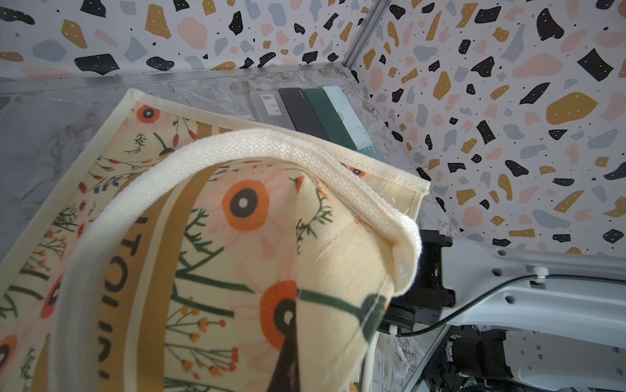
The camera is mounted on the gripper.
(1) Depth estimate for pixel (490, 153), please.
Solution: 0.585 meters.
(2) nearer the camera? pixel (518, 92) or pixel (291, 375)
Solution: Pixel (291, 375).
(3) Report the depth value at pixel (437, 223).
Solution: 0.626 meters.
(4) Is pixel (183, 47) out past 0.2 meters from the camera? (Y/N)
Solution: Y.
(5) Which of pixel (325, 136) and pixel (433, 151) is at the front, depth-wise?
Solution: Pixel (325, 136).
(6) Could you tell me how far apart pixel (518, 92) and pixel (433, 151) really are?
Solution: 0.219 meters.
